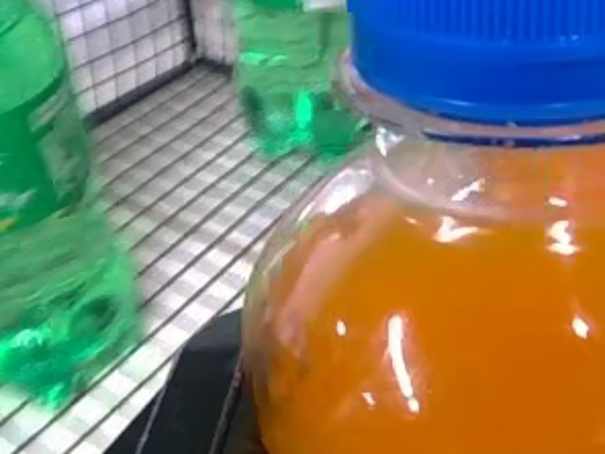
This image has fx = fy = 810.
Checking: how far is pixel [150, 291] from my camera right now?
In camera coordinates, pixel [150, 291] has a depth of 29.6 centimeters.
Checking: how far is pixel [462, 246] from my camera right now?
In camera coordinates, pixel [462, 246] has a depth of 6.3 centimeters.
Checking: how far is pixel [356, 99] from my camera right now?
In camera coordinates, pixel [356, 99] has a depth of 6.5 centimeters.
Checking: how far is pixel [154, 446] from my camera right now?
In camera coordinates, pixel [154, 446] has a depth of 6.7 centimeters.
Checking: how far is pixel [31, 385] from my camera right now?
In camera coordinates, pixel [31, 385] has a depth of 24.9 centimeters.
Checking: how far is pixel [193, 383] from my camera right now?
In camera coordinates, pixel [193, 383] has a depth of 7.3 centimeters.
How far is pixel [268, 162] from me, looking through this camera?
Judging by eye, pixel [268, 162] is 35.7 centimeters from the camera.
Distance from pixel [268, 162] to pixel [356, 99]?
The vector from pixel [356, 99] to pixel [268, 162] has a length of 29.2 centimeters.
